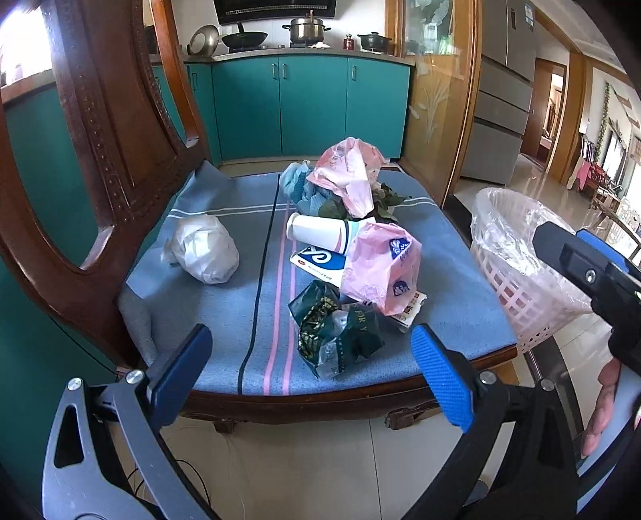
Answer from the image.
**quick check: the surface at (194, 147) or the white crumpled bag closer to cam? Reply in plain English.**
In the comparison between the surface at (194, 147) and the white crumpled bag, the closer to the camera is the white crumpled bag.

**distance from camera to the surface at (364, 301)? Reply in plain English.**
Along the camera's viewing axis, the surface at (364, 301) is 0.182 m out.

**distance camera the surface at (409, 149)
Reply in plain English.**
From where the picture was taken, the surface at (409, 149) is about 1.471 m away.

